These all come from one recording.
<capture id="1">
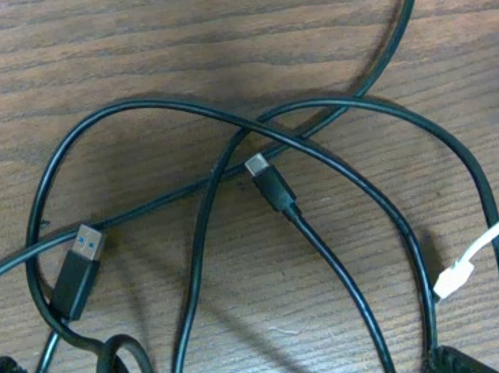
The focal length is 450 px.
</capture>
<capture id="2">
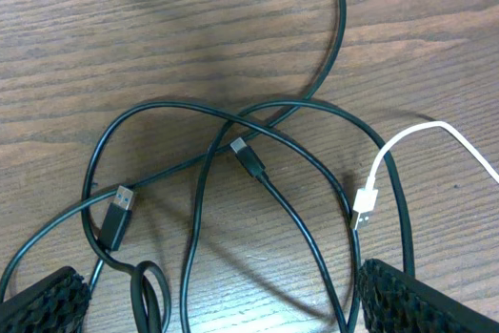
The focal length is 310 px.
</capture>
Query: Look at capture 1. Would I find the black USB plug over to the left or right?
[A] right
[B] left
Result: [B] left
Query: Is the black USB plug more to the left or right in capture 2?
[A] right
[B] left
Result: [B] left
